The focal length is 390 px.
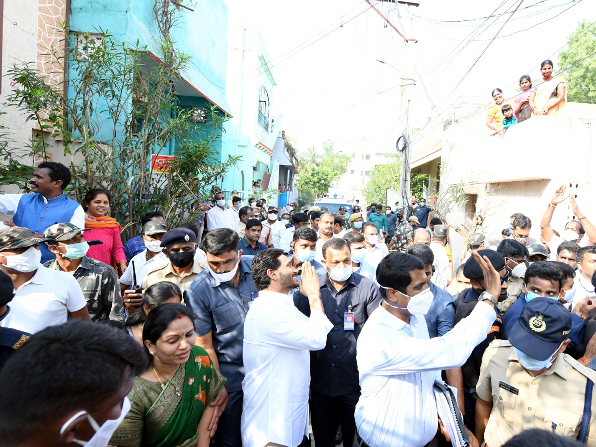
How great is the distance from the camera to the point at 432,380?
2217 mm

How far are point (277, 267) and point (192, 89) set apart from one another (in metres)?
9.19

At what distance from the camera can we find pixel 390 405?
2090 mm

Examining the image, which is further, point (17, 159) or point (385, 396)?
point (17, 159)

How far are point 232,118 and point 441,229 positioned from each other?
13978 millimetres

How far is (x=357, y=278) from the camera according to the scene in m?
3.26

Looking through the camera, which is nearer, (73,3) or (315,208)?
(73,3)

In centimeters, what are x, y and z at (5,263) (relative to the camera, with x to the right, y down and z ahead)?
(-182, 25, 240)

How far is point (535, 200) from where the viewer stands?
8.70 m

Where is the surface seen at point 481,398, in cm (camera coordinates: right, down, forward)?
(114, 109, 239)

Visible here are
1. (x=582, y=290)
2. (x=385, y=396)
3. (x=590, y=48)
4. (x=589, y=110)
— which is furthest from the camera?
(x=590, y=48)

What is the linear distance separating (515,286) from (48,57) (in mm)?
7707

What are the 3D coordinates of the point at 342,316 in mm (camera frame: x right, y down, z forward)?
(355, 736, 3041)

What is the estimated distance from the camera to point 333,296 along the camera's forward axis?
124 inches

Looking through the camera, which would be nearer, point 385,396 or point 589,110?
point 385,396

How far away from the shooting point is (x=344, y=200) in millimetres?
17594

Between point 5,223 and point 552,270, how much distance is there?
15.7 ft

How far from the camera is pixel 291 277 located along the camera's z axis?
250 centimetres

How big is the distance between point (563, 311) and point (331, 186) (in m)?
41.9

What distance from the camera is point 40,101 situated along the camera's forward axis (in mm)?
5125

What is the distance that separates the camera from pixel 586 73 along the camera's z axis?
84.5ft

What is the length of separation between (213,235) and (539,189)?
830cm

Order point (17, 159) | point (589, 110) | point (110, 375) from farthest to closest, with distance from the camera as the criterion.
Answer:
point (589, 110)
point (17, 159)
point (110, 375)
